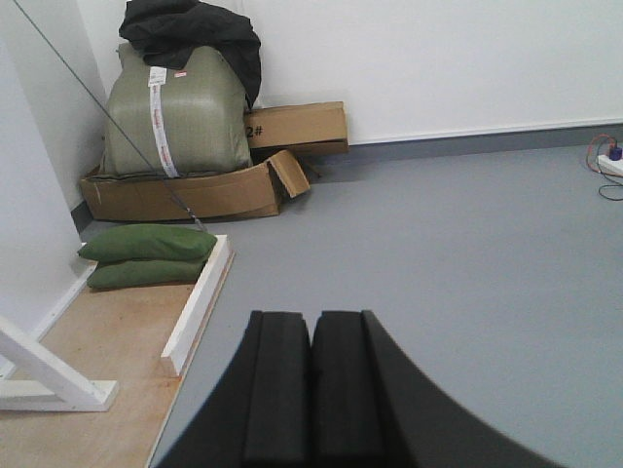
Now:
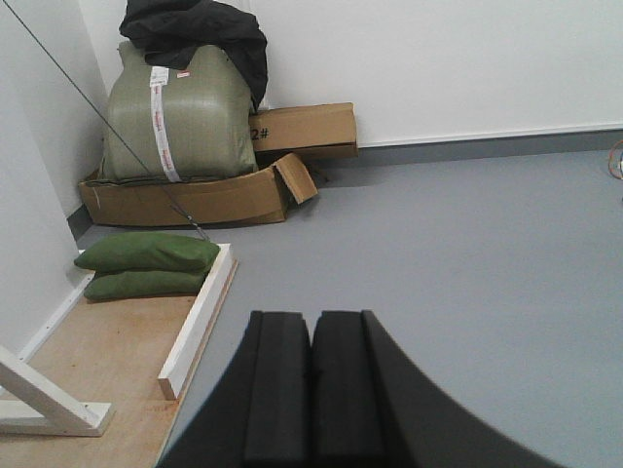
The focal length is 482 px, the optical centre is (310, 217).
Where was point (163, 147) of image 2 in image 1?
[161, 144]
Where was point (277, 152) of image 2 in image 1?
[271, 149]
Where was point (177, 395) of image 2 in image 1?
[179, 373]
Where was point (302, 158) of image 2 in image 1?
[295, 154]
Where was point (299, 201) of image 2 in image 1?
[292, 195]
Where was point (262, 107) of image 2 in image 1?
[256, 106]
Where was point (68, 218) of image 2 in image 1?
[71, 212]
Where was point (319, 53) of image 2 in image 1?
[311, 53]
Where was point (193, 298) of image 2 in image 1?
[192, 286]
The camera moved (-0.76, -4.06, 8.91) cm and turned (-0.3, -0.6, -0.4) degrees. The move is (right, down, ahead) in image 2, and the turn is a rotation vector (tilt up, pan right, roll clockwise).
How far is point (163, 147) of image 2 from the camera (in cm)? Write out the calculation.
In image 1: (161, 144)
Lens distortion: small
Corrected for the turn = (161, 144) rotated by (0.3, 0.6, 0.4) degrees = (167, 141)
Shift in y = 141 − 147 = -6 px, too small to triangulate
Depth by eye ≈ 189.8 cm
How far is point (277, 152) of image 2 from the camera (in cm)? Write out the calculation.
In image 1: (271, 149)
Lens distortion: small
Corrected for the turn = (271, 149) rotated by (0.3, 0.6, 0.4) degrees = (277, 146)
Shift in y = 146 − 152 = -6 px, too small to triangulate
Depth by eye ≈ 216.0 cm
